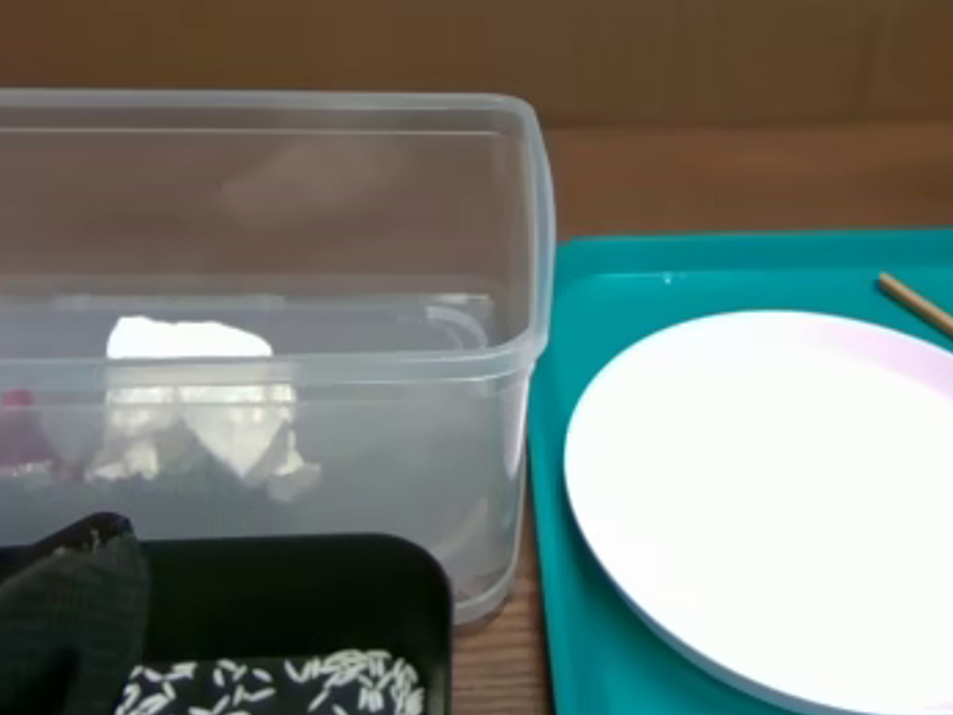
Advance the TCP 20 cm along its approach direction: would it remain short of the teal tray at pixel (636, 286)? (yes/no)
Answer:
Yes
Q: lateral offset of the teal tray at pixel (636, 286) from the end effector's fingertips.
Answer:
Right: 3.0 cm
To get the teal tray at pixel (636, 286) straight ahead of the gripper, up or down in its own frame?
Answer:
Down
